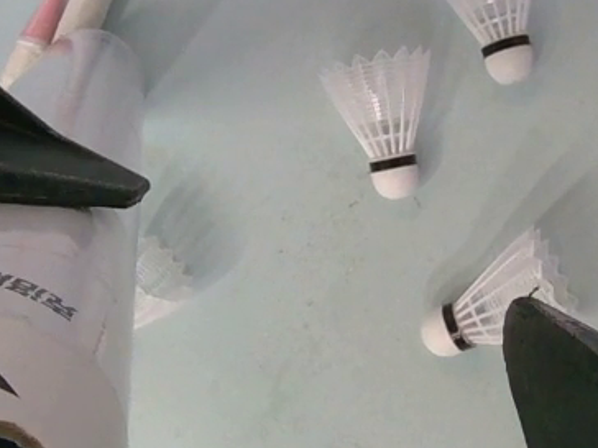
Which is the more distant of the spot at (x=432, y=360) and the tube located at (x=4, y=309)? spot at (x=432, y=360)
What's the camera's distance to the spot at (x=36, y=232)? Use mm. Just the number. 146
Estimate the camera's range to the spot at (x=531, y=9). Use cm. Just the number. 41.4
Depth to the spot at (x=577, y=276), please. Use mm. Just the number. 378
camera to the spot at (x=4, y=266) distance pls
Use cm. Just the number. 12.6
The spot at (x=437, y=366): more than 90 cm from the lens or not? No.
